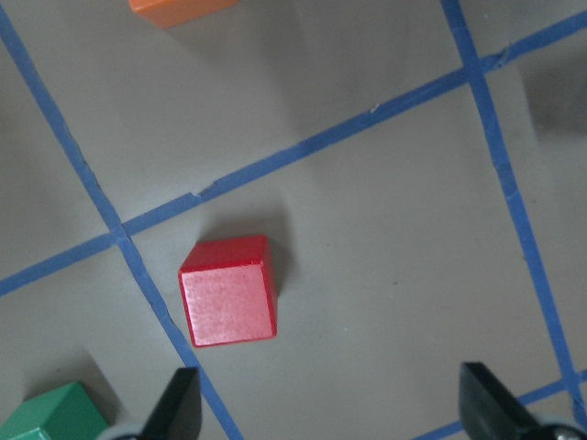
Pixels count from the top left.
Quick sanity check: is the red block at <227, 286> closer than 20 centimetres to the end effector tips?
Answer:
yes
